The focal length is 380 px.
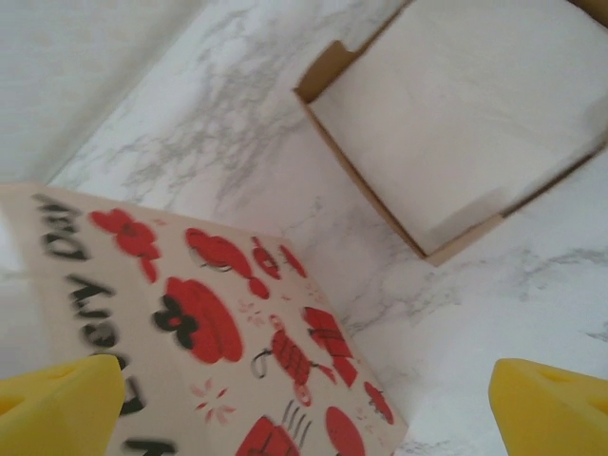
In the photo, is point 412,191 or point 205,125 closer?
point 412,191

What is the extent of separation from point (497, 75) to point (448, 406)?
0.884 feet

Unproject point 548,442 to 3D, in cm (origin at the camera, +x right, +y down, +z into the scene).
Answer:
(4.8, 4.1, 7.3)

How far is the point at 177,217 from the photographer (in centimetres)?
25.9

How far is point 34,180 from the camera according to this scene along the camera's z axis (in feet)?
2.17

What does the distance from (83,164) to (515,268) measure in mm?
631

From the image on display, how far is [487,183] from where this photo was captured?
0.955ft

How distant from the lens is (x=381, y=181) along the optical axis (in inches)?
13.12

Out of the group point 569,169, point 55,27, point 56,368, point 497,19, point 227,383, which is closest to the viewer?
point 56,368

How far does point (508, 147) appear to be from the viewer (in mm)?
287

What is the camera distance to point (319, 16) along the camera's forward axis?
420 mm

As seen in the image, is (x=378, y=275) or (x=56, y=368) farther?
(x=378, y=275)

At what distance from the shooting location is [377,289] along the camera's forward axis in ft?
1.13

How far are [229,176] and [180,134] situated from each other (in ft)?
0.38

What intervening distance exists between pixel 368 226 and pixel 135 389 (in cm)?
25.7

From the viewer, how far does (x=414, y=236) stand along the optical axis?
1.019ft

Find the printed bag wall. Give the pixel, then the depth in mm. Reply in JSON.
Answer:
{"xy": [218, 323], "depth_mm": 207}

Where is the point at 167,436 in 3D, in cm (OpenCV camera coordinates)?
(-5.1, 7.7, 13.8)
